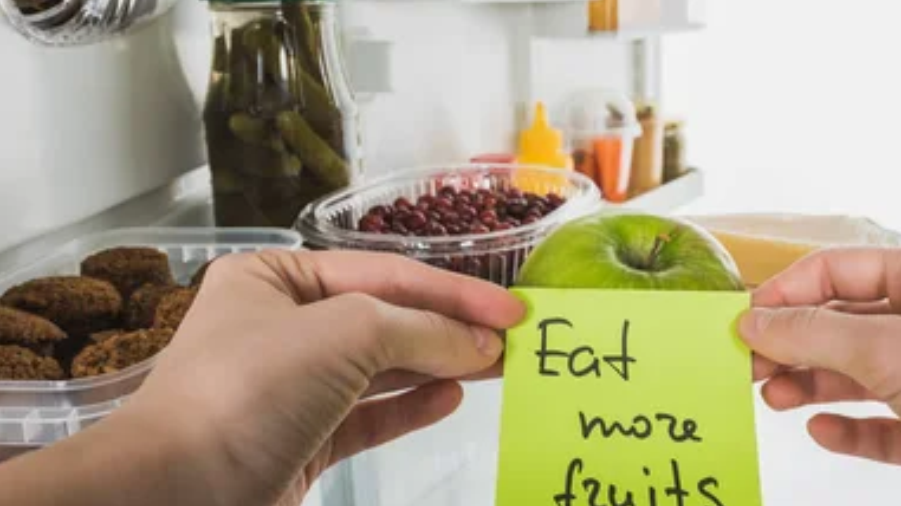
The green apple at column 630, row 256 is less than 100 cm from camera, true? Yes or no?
yes
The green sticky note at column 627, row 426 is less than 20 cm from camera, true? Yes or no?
no
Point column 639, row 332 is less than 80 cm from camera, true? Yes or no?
yes
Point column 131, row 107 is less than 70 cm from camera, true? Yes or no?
yes
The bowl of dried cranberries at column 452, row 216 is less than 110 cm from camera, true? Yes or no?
yes
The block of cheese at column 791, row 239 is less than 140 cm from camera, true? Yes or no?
yes
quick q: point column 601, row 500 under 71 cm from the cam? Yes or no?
yes
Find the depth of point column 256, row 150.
I'd estimate 57.6 cm.
